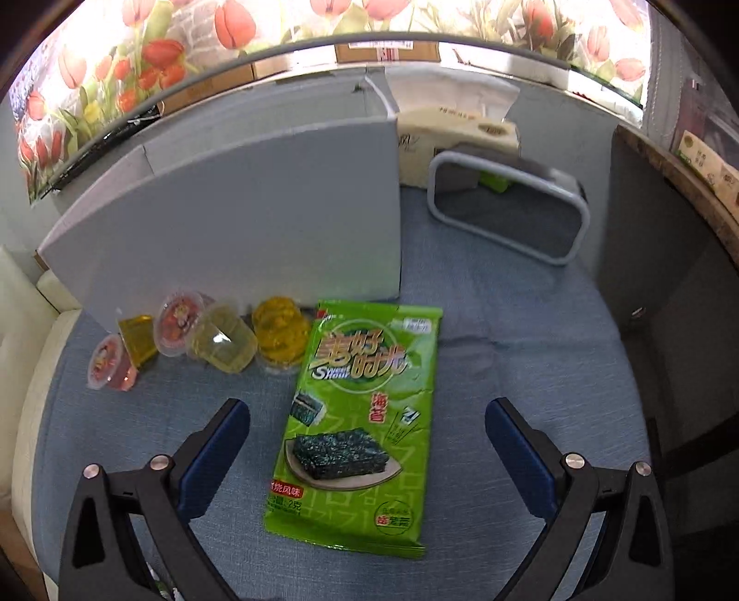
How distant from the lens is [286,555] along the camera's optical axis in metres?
0.105

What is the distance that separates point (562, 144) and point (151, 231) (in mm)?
588

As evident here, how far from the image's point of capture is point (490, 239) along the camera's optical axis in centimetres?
22.2

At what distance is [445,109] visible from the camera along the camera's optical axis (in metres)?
0.222

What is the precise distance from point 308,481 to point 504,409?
92mm

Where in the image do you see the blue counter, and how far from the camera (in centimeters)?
[531,370], 15.3 centimeters

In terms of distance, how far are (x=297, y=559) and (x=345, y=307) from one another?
14.9 centimetres

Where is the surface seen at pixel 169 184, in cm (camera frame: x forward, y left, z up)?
(10.4, 9.6, 6.7)

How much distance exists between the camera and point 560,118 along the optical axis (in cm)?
30.6

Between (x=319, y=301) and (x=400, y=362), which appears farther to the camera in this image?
(x=319, y=301)

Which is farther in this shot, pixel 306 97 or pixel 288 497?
pixel 306 97

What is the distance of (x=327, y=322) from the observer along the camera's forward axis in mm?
165

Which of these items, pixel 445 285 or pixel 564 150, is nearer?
pixel 445 285

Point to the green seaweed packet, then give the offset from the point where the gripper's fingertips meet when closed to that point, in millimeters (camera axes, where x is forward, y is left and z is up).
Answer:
(356,416), offset (5, 5, -11)

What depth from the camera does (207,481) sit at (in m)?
0.069

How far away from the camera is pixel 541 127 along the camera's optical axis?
1.081 feet

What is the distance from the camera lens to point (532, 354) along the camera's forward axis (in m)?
0.159

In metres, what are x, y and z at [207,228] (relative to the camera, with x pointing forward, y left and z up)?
(0.130, 0.084, 0.049)

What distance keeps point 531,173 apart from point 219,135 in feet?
1.043
